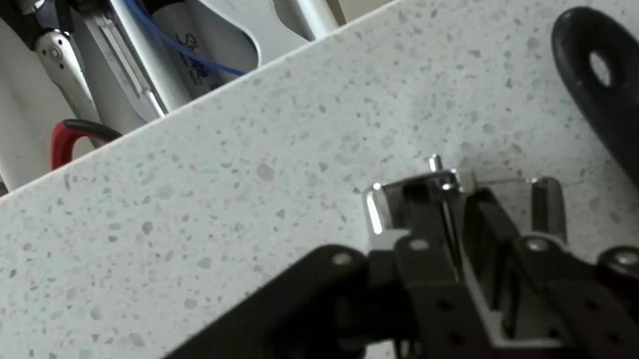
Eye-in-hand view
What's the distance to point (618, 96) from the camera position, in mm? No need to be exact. 156
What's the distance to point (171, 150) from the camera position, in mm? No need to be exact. 175
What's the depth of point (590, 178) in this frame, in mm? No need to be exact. 174
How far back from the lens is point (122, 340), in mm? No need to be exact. 173
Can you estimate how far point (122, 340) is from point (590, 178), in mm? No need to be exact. 161
